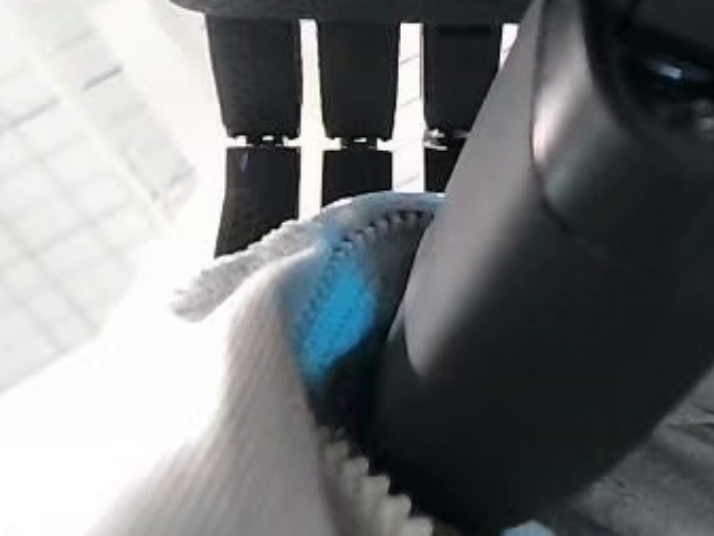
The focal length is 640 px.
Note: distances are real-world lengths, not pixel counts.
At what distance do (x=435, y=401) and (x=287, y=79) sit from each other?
86 millimetres

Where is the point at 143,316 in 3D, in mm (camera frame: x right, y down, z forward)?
(-28, 6, 88)

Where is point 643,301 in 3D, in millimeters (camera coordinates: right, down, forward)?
(24, 3, 52)

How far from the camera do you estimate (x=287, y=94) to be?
0.432 ft

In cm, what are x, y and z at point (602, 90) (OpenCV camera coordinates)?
(1.8, -1.3, 4.4)

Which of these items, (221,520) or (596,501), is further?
(596,501)

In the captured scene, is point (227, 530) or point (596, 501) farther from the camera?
point (596, 501)

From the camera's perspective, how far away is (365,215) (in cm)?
7.8

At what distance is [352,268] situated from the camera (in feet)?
0.244

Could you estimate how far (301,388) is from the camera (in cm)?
7.0

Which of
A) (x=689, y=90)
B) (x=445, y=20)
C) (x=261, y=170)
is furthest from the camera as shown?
(x=261, y=170)

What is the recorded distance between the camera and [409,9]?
0.071 m

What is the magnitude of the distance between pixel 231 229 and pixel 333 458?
76mm

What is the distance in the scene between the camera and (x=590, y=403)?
0.196 feet

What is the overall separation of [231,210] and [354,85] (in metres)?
0.036

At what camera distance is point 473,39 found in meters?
0.122

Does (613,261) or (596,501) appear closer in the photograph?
(613,261)

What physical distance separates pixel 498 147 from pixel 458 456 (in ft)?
0.108

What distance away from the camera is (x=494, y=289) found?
0.182 feet

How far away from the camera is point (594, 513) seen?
8.1 centimetres

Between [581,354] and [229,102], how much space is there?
99 mm

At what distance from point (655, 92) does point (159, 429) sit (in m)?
0.053

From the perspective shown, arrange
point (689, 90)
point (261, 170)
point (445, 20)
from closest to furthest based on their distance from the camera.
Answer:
point (689, 90) < point (445, 20) < point (261, 170)
